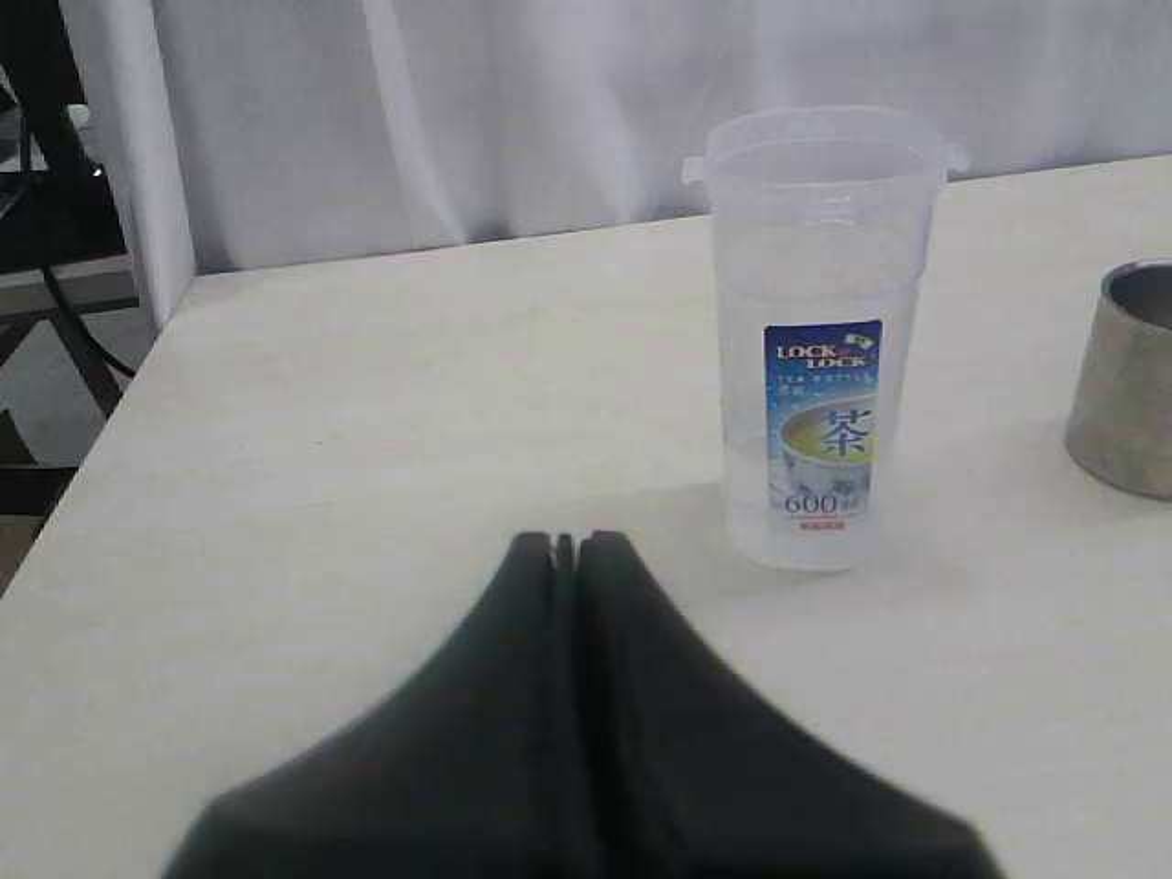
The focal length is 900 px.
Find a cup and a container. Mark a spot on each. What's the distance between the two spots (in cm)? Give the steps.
Cup: at (1127, 385), depth ≈ 36.8 cm
Container: at (824, 330), depth ≈ 30.0 cm
Difference in the image plane ≈ 14.0 cm
Depth difference = 36.8 − 30.0 = 6.8 cm
Total distance = √(difference in the image plane² + depth difference²) = √(14.0² + 6.8²) = 15.6 cm
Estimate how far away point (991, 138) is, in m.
0.669
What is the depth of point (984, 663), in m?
0.318
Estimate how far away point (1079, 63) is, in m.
0.647
